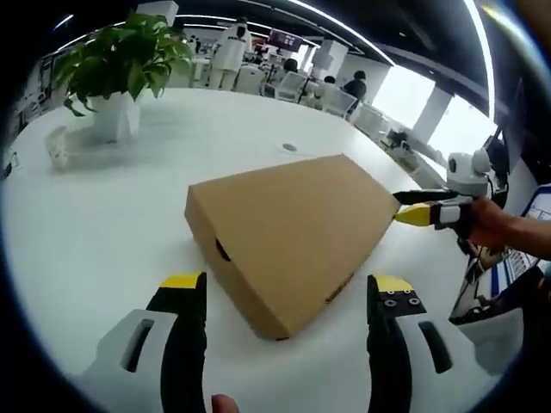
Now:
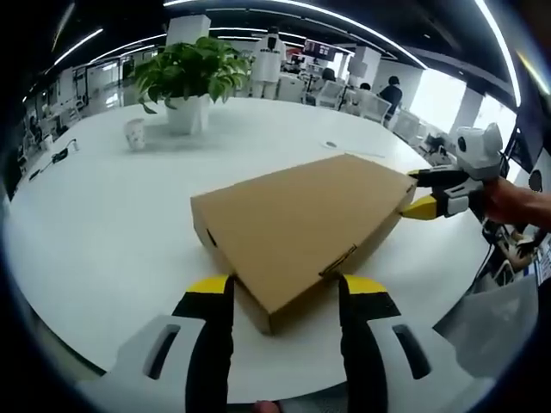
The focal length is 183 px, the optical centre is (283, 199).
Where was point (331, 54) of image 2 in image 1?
[296, 45]
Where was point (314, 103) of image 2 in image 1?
[273, 94]
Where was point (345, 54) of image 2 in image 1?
[311, 46]
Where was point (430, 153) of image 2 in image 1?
[392, 147]
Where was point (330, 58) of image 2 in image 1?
[294, 49]
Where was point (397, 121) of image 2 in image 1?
[359, 115]
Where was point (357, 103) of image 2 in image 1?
[320, 96]
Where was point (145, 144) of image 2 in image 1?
[69, 159]
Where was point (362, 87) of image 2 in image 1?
[326, 80]
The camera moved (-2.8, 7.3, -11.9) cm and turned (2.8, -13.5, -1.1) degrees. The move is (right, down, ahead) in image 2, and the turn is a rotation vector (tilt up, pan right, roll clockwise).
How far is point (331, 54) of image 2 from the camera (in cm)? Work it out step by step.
Same point in image 1: (296, 45)
Lens distortion: too large to triangulate
Depth by eye ≈ 259.8 cm
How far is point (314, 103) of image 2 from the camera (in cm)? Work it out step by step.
Same point in image 1: (273, 94)
Lens distortion: too large to triangulate
Depth by eye ≈ 274.3 cm
